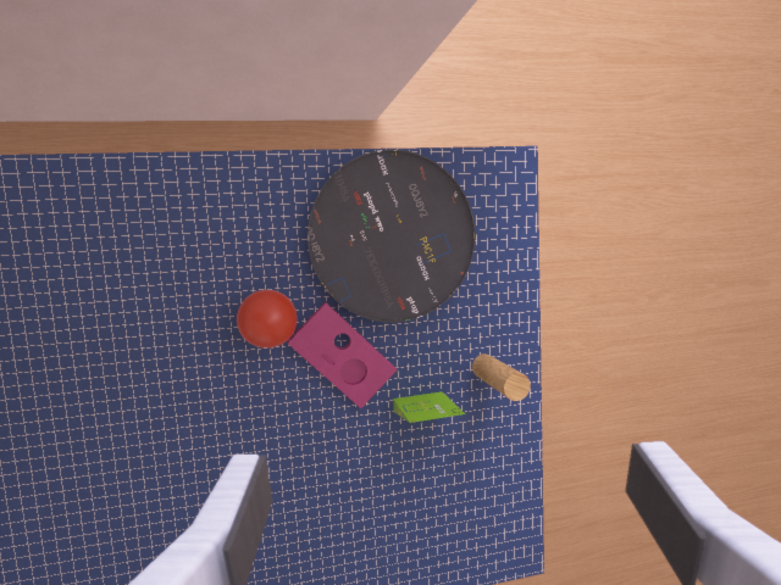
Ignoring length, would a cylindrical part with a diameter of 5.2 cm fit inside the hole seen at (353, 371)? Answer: no
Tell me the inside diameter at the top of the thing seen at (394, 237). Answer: 17.6 cm
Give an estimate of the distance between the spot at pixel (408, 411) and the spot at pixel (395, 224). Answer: 19.5 cm
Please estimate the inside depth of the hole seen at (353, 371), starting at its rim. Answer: 0.7 cm
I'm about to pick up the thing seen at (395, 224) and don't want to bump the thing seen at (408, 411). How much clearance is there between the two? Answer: 8.8 cm
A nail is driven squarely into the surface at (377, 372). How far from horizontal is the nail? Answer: 90°
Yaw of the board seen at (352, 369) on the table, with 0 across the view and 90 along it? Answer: 45°
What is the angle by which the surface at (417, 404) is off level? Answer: 90°
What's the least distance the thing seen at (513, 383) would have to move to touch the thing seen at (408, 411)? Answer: 4.3 cm
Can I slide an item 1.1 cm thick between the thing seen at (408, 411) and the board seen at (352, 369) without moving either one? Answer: yes
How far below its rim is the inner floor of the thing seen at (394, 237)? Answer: 1.2 cm
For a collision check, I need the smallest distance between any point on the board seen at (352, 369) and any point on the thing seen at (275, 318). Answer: 1.0 cm
